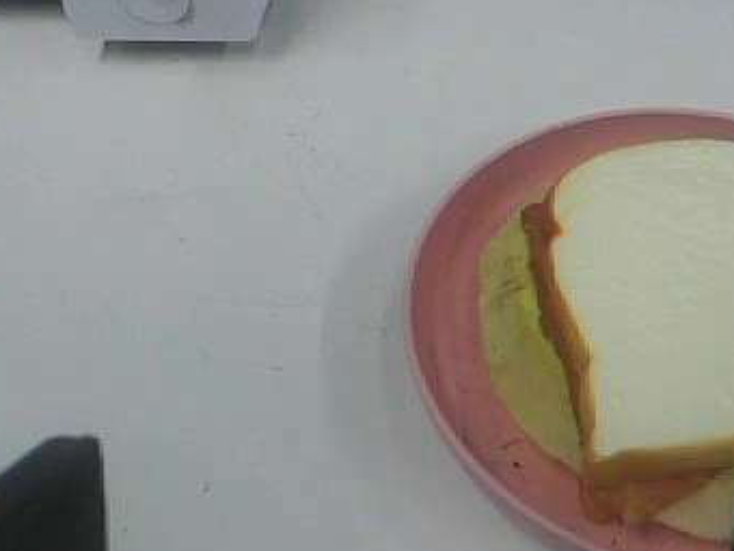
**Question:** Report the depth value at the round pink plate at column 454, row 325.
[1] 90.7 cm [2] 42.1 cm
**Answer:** 2

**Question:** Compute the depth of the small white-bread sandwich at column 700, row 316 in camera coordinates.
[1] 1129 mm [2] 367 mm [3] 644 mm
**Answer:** 2

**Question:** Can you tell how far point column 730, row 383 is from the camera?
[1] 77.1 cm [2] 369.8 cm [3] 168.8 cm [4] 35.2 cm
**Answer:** 4

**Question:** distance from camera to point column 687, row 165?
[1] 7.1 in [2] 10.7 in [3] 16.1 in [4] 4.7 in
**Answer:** 3

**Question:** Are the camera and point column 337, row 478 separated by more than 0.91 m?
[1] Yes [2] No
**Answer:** 2

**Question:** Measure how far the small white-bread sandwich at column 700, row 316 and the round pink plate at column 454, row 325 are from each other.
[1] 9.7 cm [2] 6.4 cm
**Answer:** 1

